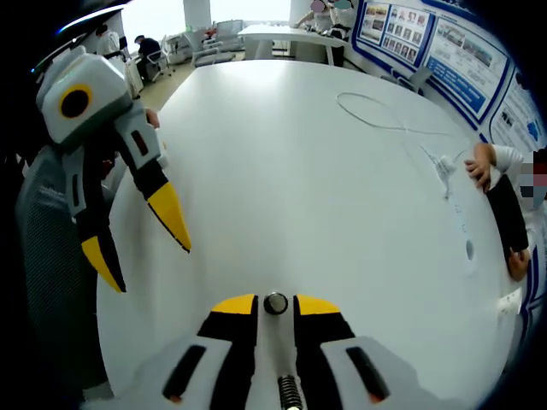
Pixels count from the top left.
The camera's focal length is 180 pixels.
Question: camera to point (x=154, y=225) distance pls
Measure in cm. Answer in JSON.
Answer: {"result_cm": 17.9}

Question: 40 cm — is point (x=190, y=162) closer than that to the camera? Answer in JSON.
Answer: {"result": true}

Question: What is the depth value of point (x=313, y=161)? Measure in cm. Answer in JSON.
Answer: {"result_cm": 23.3}

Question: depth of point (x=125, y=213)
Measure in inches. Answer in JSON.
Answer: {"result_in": 7.2}

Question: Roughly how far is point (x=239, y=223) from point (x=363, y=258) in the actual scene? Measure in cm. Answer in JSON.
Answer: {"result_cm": 13.9}

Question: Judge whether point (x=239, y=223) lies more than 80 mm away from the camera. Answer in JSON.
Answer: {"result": true}

